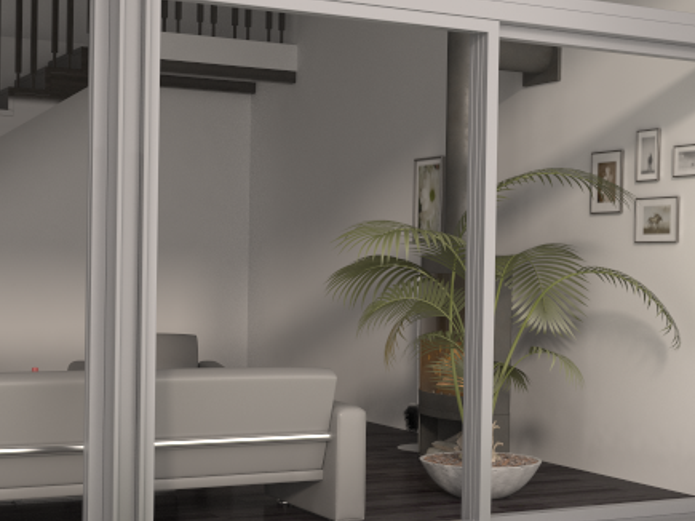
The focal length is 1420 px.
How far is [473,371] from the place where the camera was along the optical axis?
6.07 metres

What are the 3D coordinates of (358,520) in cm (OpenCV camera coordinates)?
(5, 116, 629)

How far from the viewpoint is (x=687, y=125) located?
736 cm

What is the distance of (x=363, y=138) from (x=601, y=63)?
3.02 m

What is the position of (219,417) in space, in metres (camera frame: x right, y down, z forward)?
(-0.54, 0.67, 6.05)

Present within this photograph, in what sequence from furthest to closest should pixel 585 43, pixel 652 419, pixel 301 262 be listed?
pixel 301 262
pixel 652 419
pixel 585 43

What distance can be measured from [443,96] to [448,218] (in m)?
1.64

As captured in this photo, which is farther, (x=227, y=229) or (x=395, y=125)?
(x=227, y=229)

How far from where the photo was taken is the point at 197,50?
11.5 m

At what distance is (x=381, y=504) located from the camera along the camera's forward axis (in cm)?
690

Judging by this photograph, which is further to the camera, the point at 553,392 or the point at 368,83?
the point at 368,83

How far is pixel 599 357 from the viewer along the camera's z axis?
26.3 feet

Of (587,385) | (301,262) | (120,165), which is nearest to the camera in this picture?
(120,165)

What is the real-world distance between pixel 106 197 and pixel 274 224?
692cm

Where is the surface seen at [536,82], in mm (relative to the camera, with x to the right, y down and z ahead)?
(1151, -1087, 8614)

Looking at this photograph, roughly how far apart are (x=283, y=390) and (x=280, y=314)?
599 cm

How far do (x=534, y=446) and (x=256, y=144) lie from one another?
16.4 ft

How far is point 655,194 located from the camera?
759cm

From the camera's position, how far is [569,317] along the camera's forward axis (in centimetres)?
829

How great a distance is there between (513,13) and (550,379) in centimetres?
303

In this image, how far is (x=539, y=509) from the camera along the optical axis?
6801mm

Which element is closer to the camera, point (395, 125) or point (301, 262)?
point (395, 125)

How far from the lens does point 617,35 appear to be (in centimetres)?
636
